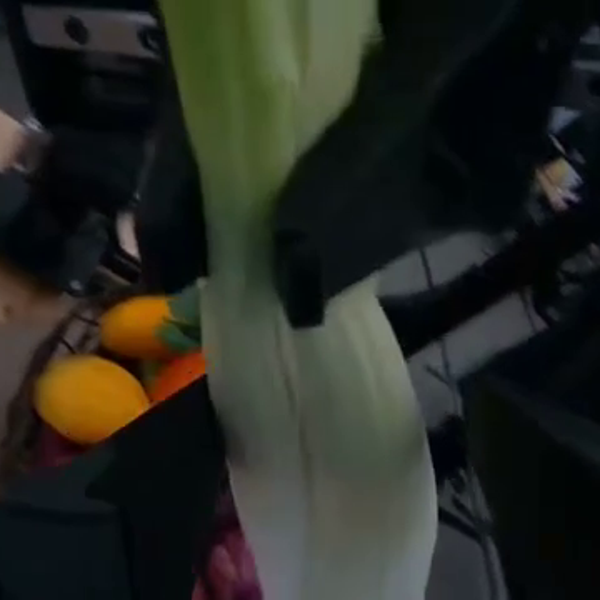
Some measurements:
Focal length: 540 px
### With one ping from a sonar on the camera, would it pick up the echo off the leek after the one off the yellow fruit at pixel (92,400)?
no

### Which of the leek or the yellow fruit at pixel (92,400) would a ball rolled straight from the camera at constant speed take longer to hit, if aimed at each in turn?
the yellow fruit

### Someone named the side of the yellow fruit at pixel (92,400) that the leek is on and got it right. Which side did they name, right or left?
right

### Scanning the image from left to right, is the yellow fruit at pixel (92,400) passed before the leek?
yes

